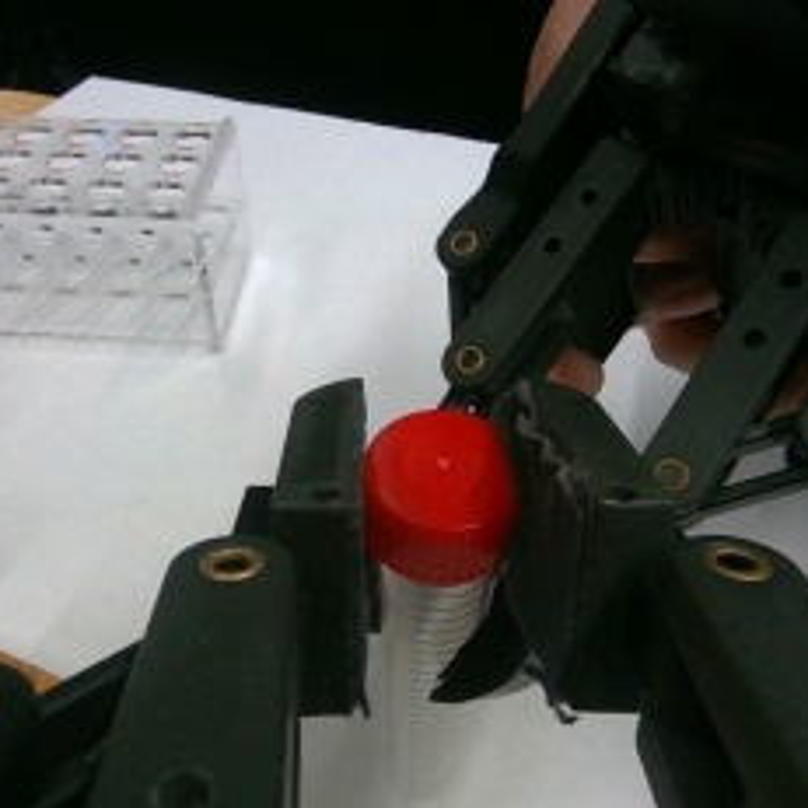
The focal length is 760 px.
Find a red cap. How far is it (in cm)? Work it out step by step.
Position in the image: (442, 487)
Edges: (440, 410), (440, 585)
Apparent size = 585 - 410 = 175 px
True size ≈ 2.0 cm
Distance = focal length * true size / apparent size = 760 * 2.0 / 175 = 8.7 cm
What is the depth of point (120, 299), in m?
0.328
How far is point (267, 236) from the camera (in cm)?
40.9
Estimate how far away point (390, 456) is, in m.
0.085
